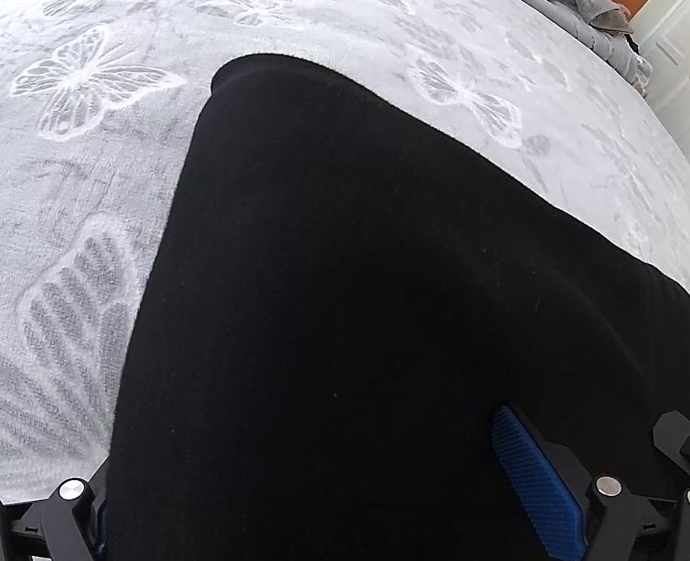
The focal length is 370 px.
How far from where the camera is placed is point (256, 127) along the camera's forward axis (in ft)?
0.298

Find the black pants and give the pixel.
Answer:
(369, 292)

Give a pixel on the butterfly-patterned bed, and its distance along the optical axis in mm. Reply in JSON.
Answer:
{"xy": [40, 154], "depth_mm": 120}

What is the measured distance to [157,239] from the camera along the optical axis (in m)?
0.124

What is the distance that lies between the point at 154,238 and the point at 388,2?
36.7 cm

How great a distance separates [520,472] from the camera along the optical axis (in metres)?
0.081

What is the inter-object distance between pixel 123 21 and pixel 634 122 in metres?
0.864

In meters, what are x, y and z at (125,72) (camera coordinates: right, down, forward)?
(-0.120, -0.118, 0.156)

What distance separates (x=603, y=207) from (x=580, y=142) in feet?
0.307

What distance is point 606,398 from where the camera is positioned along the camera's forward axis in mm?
120

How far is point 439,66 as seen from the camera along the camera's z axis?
26.6cm

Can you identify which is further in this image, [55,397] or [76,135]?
[76,135]

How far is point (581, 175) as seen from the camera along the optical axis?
0.877 ft

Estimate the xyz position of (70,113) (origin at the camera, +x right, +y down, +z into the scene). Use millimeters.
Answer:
(-135, -86, 134)

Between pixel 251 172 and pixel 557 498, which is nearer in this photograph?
pixel 557 498

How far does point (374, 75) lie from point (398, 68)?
0.029 meters

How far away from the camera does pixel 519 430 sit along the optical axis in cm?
8.9

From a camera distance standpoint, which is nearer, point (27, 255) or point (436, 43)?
point (27, 255)

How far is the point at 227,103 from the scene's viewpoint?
0.094 m
